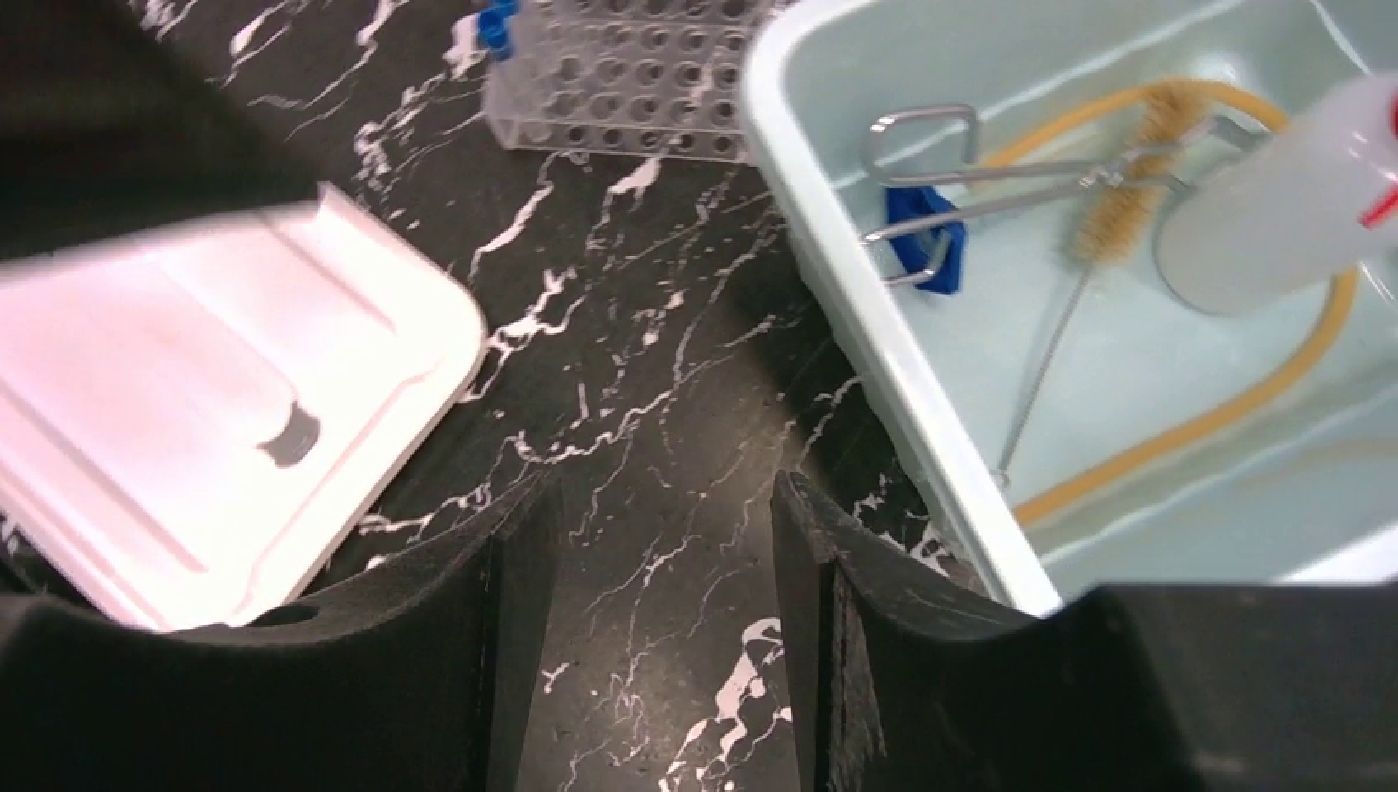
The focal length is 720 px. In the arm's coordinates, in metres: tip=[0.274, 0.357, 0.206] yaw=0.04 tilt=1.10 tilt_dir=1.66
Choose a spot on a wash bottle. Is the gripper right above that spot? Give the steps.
Wash bottle: pixel (1286, 198)
Spot straight below the gripper: (719, 529)
Gap right in the image: about 0.216 m
Gap up in the image: about 0.113 m
Image right, in the arm's axes = (cos(yaw), sin(yaw)) = (cos(0.04), sin(0.04)) = (0.999, 0.040)
Image up, in the arm's axes = (-sin(yaw), cos(yaw)) = (-0.040, 0.999)
Move = gap right * image right + gap up * image up = 0.216 * (0.999, 0.040) + 0.113 * (-0.040, 0.999) = (0.211, 0.122) m
New position = tip + move = (0.274, 0.357) + (0.211, 0.122) = (0.485, 0.479) m
Distance to move = sqrt(0.211^2 + 0.122^2) = 0.244 m
Lined up (within 0.02 m)? 0.244 >= 0.02, so no
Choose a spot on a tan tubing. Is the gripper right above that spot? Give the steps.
Tan tubing: pixel (1253, 396)
Spot straight below the gripper: (719, 529)
Gap right in the image: about 0.244 m
Gap up in the image: about 0.055 m
Image right, in the arm's axes = (cos(yaw), sin(yaw)) = (cos(0.04), sin(0.04)) = (0.999, 0.040)
Image up, in the arm's axes = (-sin(yaw), cos(yaw)) = (-0.040, 0.999)
Move = gap right * image right + gap up * image up = 0.244 * (0.999, 0.040) + 0.055 * (-0.040, 0.999) = (0.242, 0.065) m
New position = tip + move = (0.274, 0.357) + (0.242, 0.065) = (0.516, 0.422) m
Distance to move = sqrt(0.242^2 + 0.065^2) = 0.251 m
Lined up (within 0.02 m)? 0.251 >= 0.02, so no
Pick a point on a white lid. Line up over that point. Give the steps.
White lid: pixel (198, 396)
Spot straight below the gripper: (719, 529)
Gap right in the image: about -0.260 m
Gap up in the image: about 0.068 m
Image right, in the arm's axes = (cos(yaw), sin(yaw)) = (cos(0.04), sin(0.04)) = (0.999, 0.040)
Image up, in the arm's axes = (-sin(yaw), cos(yaw)) = (-0.040, 0.999)
Move = gap right * image right + gap up * image up = -0.260 * (0.999, 0.040) + 0.068 * (-0.040, 0.999) = (-0.262, 0.058) m
New position = tip + move = (0.274, 0.357) + (-0.262, 0.058) = (0.012, 0.415) m
Distance to move = sqrt((-0.262)^2 + 0.058^2) = 0.268 m
Lined up before the move (within 0.02 m)? 0.268 >= 0.02, so no
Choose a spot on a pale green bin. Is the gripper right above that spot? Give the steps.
Pale green bin: pixel (858, 329)
Spot straight below the gripper: (719, 529)
Gap right in the image: about 0.048 m
Gap up in the image: about 0.048 m
Image right, in the arm's axes = (cos(yaw), sin(yaw)) = (cos(0.04), sin(0.04)) = (0.999, 0.040)
Image up, in the arm's axes = (-sin(yaw), cos(yaw)) = (-0.040, 0.999)
Move = gap right * image right + gap up * image up = 0.048 * (0.999, 0.040) + 0.048 * (-0.040, 0.999) = (0.046, 0.050) m
New position = tip + move = (0.274, 0.357) + (0.046, 0.050) = (0.320, 0.407) m
Distance to move = sqrt(0.046^2 + 0.050^2) = 0.068 m
Lined up (within 0.02 m)? 0.068 >= 0.02, so no
